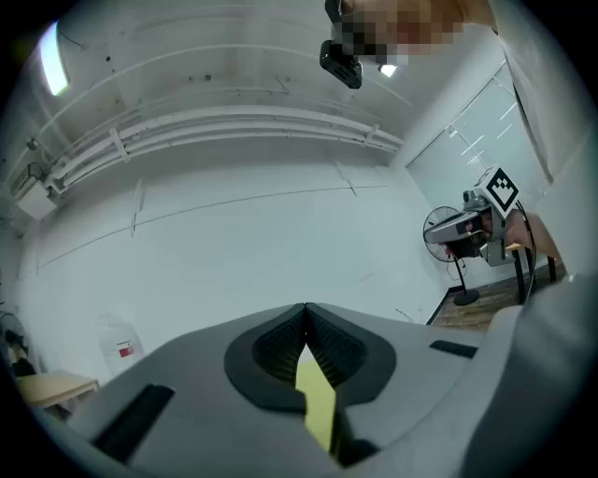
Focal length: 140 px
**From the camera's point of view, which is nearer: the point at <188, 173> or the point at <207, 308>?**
The point at <207, 308>

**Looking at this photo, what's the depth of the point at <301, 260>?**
About 119.7 cm

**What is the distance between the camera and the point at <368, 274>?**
About 132.7 cm

